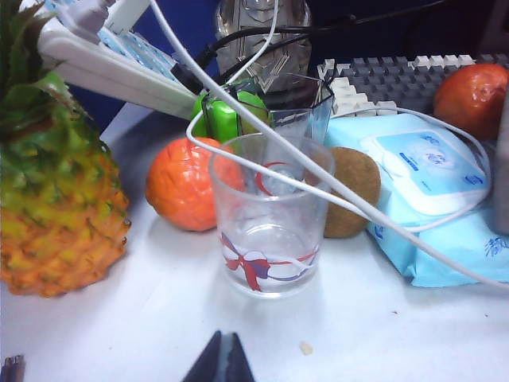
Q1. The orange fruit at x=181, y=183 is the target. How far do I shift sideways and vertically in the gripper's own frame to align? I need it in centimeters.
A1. 5.0 cm to the left / 4.3 cm down

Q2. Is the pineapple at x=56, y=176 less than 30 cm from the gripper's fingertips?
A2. Yes

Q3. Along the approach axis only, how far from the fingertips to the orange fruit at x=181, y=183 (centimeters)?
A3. 16.8 cm

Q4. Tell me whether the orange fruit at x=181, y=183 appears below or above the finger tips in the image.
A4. Above

